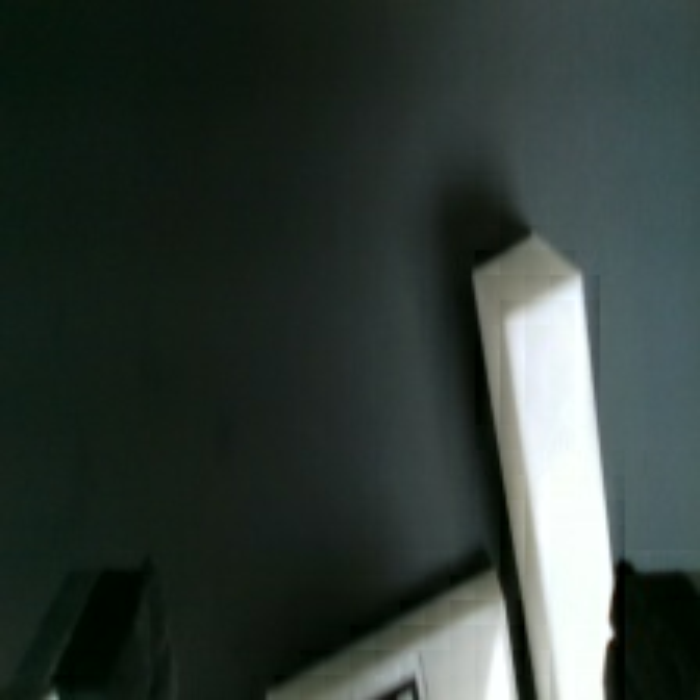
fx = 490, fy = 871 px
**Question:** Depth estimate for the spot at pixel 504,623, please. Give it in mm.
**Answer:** 170

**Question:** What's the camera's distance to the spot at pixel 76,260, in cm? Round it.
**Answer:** 15

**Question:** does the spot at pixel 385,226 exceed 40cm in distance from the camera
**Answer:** No.

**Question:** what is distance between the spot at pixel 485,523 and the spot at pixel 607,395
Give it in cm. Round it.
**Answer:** 5

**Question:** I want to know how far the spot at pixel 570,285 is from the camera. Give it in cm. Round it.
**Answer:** 13

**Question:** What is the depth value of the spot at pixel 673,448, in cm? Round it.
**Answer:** 17

